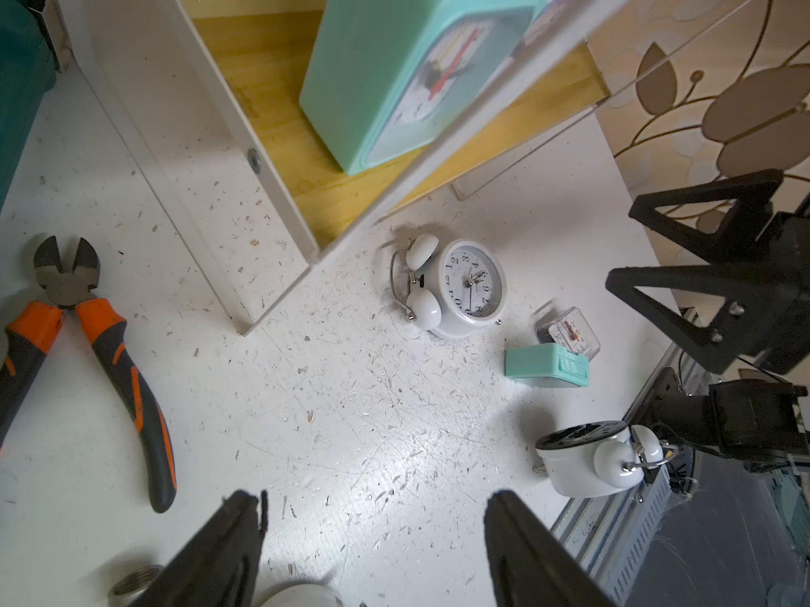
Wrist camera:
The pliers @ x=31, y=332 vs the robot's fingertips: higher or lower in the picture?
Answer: Higher.
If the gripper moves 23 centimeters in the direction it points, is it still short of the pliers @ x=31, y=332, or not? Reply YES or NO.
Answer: NO.
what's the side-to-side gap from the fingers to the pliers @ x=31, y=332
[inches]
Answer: 7.0 left
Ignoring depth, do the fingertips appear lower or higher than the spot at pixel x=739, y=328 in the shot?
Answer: Lower.
